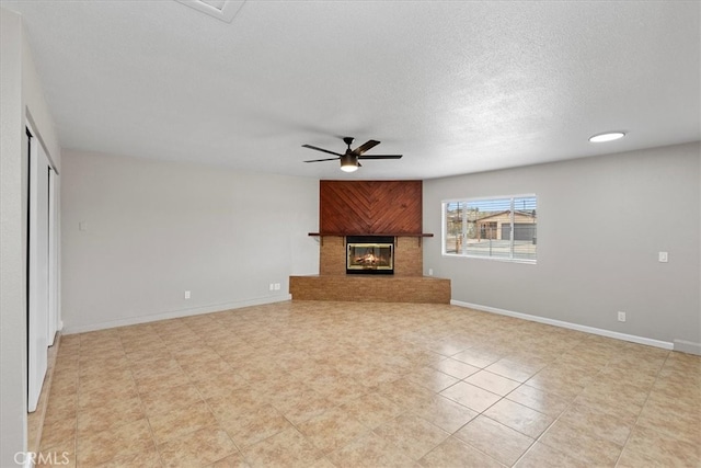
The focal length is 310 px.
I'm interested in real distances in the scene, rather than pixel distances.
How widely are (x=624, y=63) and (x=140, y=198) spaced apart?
5671 millimetres

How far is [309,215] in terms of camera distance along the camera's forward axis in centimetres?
657

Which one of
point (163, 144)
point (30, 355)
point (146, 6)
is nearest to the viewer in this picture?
point (146, 6)

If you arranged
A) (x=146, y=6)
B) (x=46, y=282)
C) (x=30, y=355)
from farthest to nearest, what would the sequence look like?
1. (x=46, y=282)
2. (x=30, y=355)
3. (x=146, y=6)

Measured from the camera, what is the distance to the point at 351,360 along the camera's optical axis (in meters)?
3.42

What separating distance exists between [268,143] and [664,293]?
5.25m

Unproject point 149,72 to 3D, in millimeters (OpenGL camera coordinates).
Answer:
(-1391, 1115, -2131)

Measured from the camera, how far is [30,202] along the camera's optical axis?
2266 millimetres

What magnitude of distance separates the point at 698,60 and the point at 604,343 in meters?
3.38

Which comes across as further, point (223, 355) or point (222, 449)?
point (223, 355)

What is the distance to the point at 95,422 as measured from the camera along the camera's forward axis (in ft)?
7.46

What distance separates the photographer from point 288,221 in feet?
20.7

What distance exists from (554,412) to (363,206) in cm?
486

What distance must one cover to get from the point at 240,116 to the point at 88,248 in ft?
10.6

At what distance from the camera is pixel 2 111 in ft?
5.13

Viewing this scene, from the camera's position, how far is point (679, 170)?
12.1 feet

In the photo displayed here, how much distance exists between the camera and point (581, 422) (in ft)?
7.59

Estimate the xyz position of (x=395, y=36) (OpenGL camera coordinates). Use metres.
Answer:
(0.25, 1.08, -1.68)

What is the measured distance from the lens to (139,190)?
15.4 ft

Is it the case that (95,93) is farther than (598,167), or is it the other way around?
(598,167)

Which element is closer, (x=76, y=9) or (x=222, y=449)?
(x=76, y=9)

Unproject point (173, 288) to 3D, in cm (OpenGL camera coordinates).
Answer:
(-286, -89, -498)

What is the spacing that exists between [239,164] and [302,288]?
2682mm
